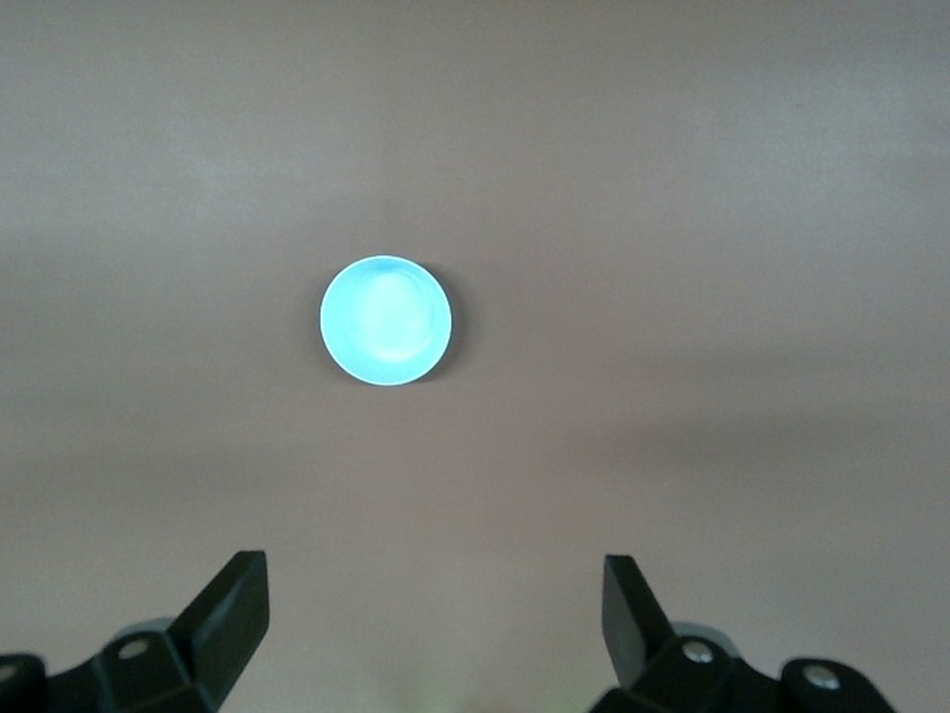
State the lateral offset of the blue bowl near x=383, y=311 with respect to the gripper tips. Measure in centimeters. Answer in a sentence.
Answer: Seen from the wrist camera, the blue bowl is offset from the fingertips by 7.8 cm left.
What advance is still needed to bring the fingertips level with the blue bowl? Measure in centimeters. Answer in a sentence.
Answer: To be level with the blue bowl, the gripper must still advance 40.8 cm.
Vertical misalignment, gripper frame, to the blue bowl: how much and which way? Measure in centimeters. Answer in a sentence.
Answer: From the hand camera's perspective, the blue bowl is offset from the gripper centerline by 6.0 cm up.
